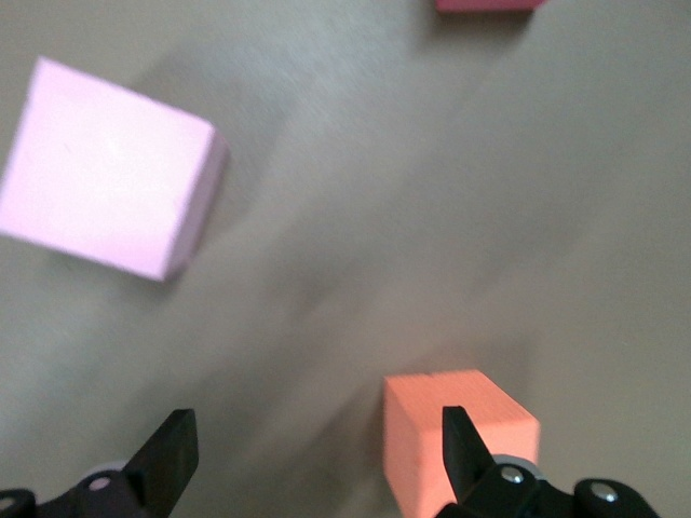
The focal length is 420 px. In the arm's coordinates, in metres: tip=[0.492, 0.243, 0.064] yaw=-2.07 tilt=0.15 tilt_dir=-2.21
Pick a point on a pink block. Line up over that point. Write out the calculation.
Pink block: at (111, 177)
Spot straight below the gripper: (308, 350)
Gap right in the picture ~ -0.072 m
Gap up in the picture ~ 0.093 m
Picture right, in the arm's axes = (cos(yaw), sin(yaw)) = (cos(-2.07), sin(-2.07)) = (-0.479, -0.878)
Picture up, in the arm's axes = (-sin(yaw), cos(yaw)) = (0.878, -0.479)
Move = gap right * picture right + gap up * picture up = -0.072 * (-0.479, -0.878) + 0.093 * (0.878, -0.479) = (0.116, 0.019) m
Target = tip + move = (0.492, 0.243) + (0.116, 0.019) = (0.608, 0.262) m
Distance to move = sqrt(0.116**2 + 0.019**2) = 0.118 m
Lined up before moving (within 0.02 m)? 0.118 >= 0.02, so no
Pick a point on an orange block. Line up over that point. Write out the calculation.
Orange block: at (416, 398)
Spot straight below the gripper: (308, 350)
Gap right in the picture ~ 0.055 m
Gap up in the picture ~ -0.022 m
Picture right, in the arm's axes = (cos(yaw), sin(yaw)) = (cos(-2.07), sin(-2.07)) = (-0.479, -0.878)
Picture up, in the arm's axes = (-sin(yaw), cos(yaw)) = (0.878, -0.479)
Move = gap right * picture right + gap up * picture up = 0.055 * (-0.479, -0.878) + (-0.022) * (0.878, -0.479) = (-0.046, -0.038) m
Target = tip + move = (0.492, 0.243) + (-0.046, -0.038) = (0.446, 0.205) m
Distance to move = sqrt((-0.046)**2 + (-0.038)**2) = 0.060 m
Lined up before moving (within 0.02 m)? 0.060 >= 0.02, so no
